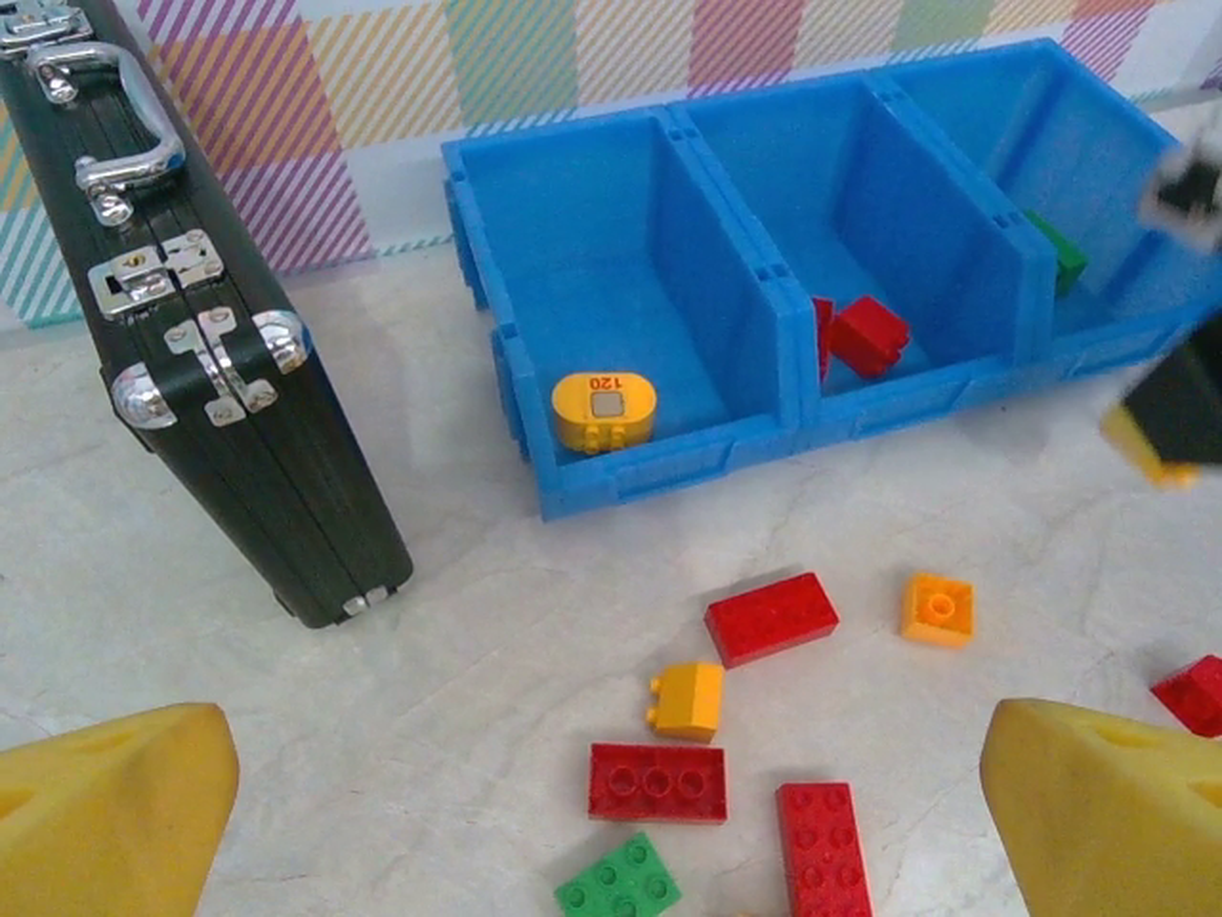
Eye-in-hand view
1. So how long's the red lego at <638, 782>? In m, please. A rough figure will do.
0.06
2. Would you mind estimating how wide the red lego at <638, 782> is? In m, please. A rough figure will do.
0.03
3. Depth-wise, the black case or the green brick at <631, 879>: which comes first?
black case
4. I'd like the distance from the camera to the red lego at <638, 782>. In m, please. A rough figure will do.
0.35
